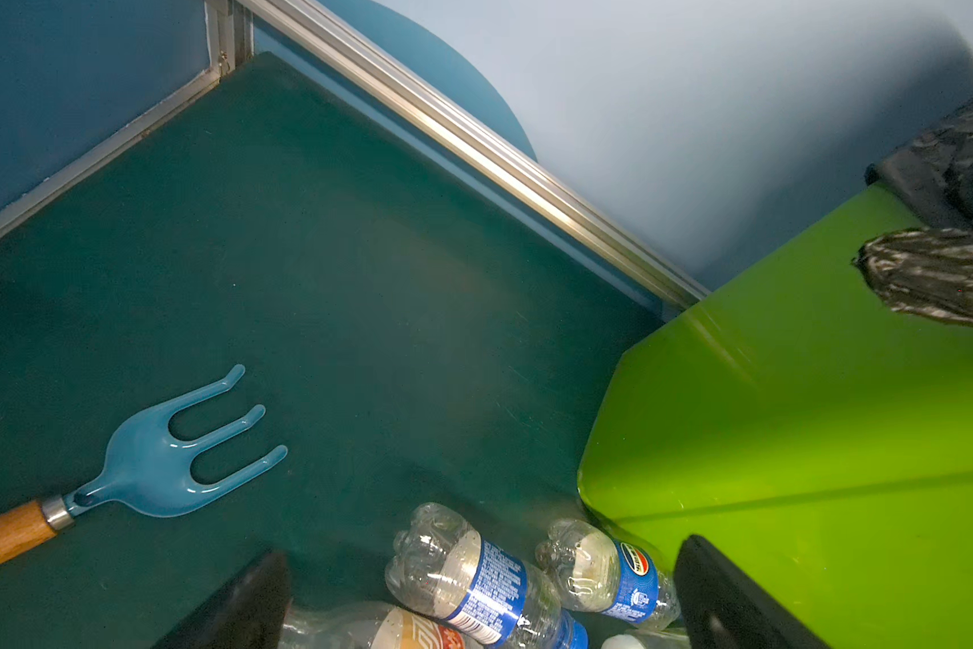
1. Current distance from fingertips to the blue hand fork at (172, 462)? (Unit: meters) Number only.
0.247
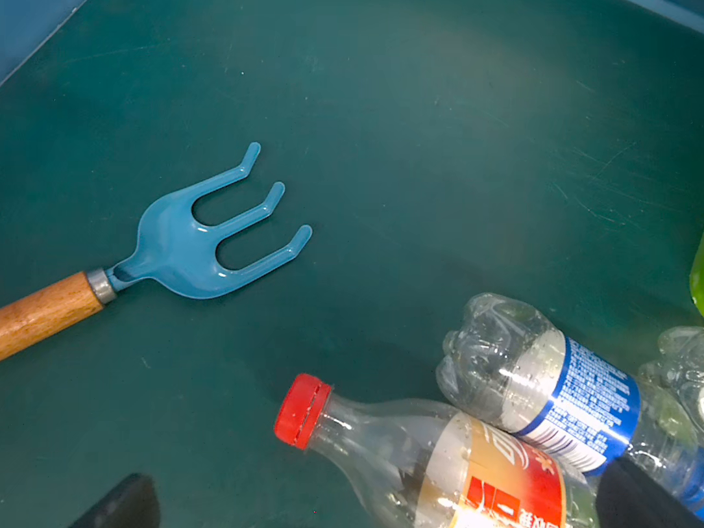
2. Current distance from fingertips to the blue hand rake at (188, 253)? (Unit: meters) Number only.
0.192
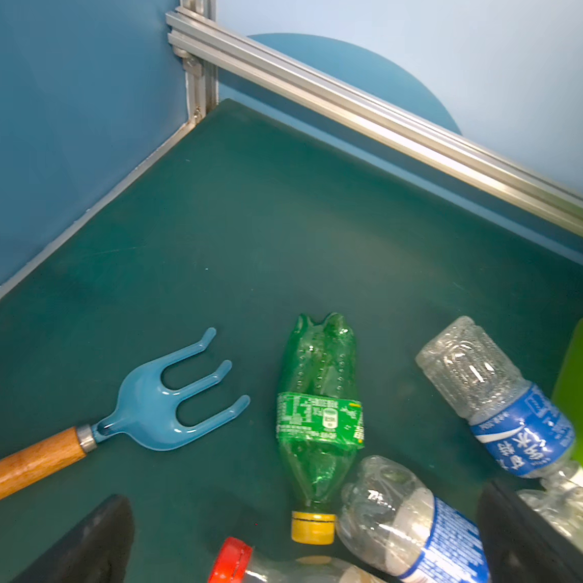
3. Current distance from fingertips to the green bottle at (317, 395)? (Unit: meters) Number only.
0.169
